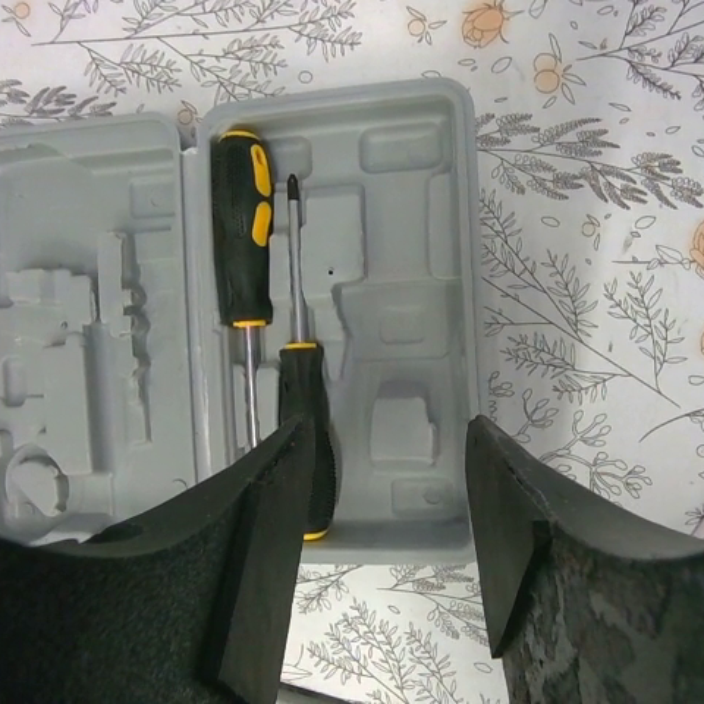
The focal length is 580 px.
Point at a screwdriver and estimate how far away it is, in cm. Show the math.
Position in the image: (302, 395)
Edge pixels: (280, 360), (323, 355)
Span in pixels = √((323 − 280)² + (360 − 355)²) = 43 px
True span ≈ 1.9 cm
Depth = focal length × true span / span in pixels = 580 × 1.9 / 43 = 25.6 cm
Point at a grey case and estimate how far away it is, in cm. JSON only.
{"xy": [90, 360], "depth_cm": 27.0}
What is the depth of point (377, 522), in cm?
26.1
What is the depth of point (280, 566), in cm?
10.7
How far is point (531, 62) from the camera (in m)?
0.249
